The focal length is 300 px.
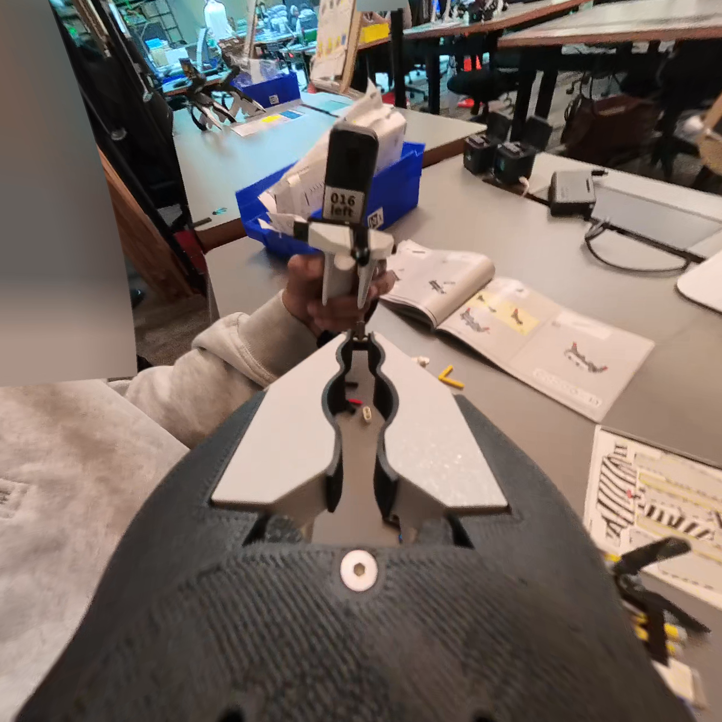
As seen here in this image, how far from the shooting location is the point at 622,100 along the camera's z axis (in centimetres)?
188.2

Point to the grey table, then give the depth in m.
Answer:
[527,242], 0.472 m

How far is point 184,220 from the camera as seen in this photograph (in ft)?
7.32

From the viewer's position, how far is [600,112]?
6.322 feet

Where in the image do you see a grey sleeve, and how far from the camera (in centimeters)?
[219, 363], 32.2 centimeters

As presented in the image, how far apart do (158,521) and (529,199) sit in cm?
71.1

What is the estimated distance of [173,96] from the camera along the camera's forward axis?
2762 millimetres

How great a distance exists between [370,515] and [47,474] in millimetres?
221

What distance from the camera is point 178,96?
278.3 cm

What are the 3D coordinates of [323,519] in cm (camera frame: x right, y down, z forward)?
(-3.2, 13.8, 26.3)

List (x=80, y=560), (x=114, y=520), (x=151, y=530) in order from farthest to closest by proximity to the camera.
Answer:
(x=114, y=520) → (x=80, y=560) → (x=151, y=530)

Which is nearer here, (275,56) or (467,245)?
(467,245)

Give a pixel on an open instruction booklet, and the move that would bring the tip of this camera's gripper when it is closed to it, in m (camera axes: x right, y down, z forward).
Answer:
(508, 324), offset (0.174, -0.029, 0.205)

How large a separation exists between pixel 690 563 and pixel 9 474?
427 mm

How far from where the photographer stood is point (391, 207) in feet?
1.80

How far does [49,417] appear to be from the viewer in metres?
0.20

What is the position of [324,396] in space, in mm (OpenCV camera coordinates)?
(-11, 11, 93)

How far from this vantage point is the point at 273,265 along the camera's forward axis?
1.823 ft

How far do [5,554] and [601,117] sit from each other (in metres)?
2.92

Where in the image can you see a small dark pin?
(359, 329)
